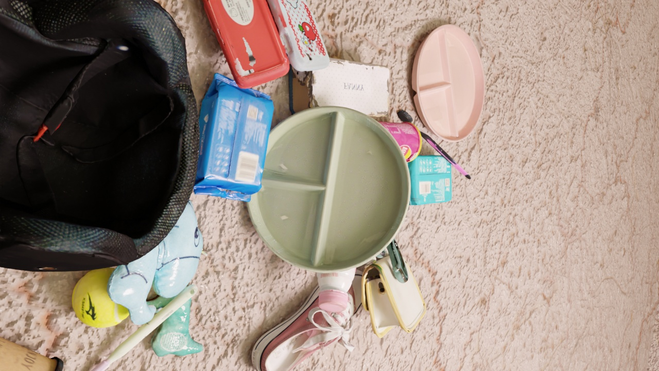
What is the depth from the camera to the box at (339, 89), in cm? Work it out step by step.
Edge pixels: (289, 84), (389, 91)
Physical size parallel to the image plane ≈ 15.8 cm
Size in the image = √((389 - 289)² + (91 - 84)²) = 100 px
Focal length ≈ 470 px
Depth = focal length × physical size / size in the image = 470 × 15.8 / 100 = 74.3 cm
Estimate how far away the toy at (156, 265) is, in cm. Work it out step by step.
Edge pixels: (111, 299), (197, 218)
Physical size parallel to the image plane ≈ 13.8 cm
Size in the image = √((197 - 111)² + (299 - 218)²) = 118 px
Depth = focal length × physical size / size in the image = 470 × 13.8 / 118 = 55.0 cm
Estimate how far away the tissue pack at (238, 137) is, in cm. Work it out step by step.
Edge pixels: (232, 79), (213, 196)
Physical size parallel to the image plane ≈ 15.6 cm
Size in the image = √((232 - 213)² + (196 - 79)²) = 119 px
Depth = focal length × physical size / size in the image = 470 × 15.6 / 119 = 61.6 cm
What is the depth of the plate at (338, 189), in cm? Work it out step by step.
Edge pixels: (328, 106), (328, 272)
Physical size parallel to the image plane ≈ 23.1 cm
Size in the image = 272 - 106 = 166 px
Depth = focal length × physical size / size in the image = 470 × 23.1 / 166 = 65.4 cm
